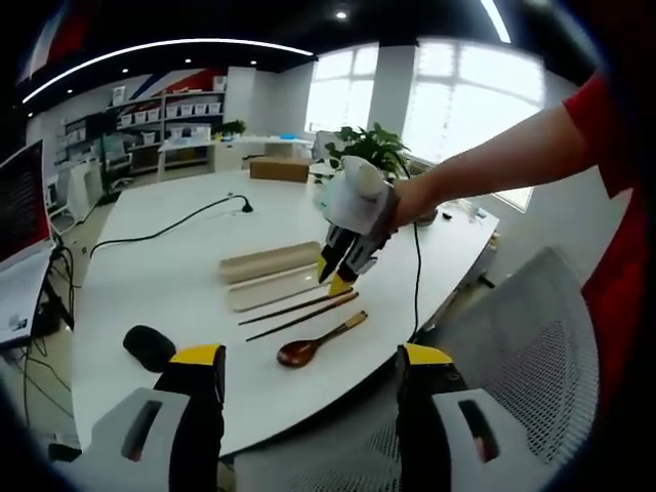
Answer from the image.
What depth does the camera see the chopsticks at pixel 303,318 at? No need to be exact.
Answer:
approx. 14 inches
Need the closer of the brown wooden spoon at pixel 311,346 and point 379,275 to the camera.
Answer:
the brown wooden spoon at pixel 311,346
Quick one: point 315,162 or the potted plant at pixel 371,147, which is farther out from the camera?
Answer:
point 315,162
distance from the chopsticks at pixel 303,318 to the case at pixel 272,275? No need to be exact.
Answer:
approx. 5 inches
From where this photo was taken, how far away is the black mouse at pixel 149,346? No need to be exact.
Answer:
approx. 8 inches
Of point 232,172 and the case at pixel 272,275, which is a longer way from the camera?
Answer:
point 232,172
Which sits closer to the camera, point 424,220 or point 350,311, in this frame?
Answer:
point 350,311
